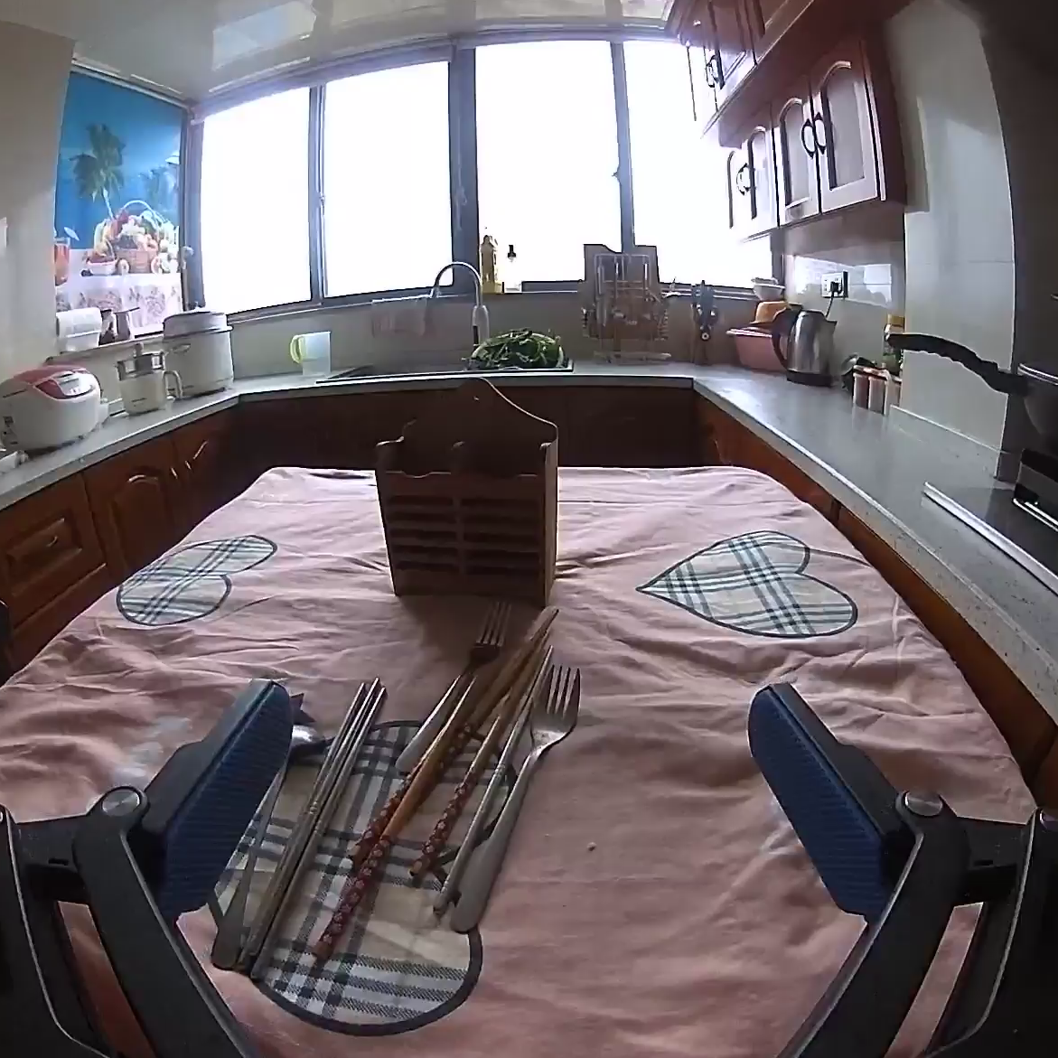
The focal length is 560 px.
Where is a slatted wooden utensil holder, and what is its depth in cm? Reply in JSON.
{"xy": [467, 481], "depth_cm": 45.2}
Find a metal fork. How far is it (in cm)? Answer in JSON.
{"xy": [492, 631], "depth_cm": 43.9}
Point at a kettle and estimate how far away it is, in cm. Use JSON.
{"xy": [799, 330], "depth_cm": 143.1}
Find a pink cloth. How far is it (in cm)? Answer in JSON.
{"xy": [663, 930], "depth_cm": 19.4}
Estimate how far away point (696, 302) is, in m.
1.758
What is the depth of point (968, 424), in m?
0.684
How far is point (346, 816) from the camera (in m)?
0.264
